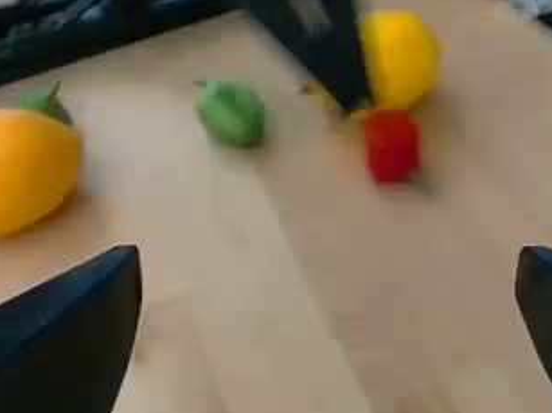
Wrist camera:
Looking through the camera, the spot at pixel 421,216 is about 25 centimeters away.
The spot at pixel 110,284 has a depth from the camera of 9 centimeters.
Of the spot at pixel 126,342 and the spot at pixel 493,72, the lower depth value goes to the spot at pixel 126,342.
Judging by eye, the spot at pixel 8,139 is 25 centimeters from the camera.
Of the spot at pixel 85,15 and the spot at pixel 421,390, the camera is farther from the spot at pixel 85,15.
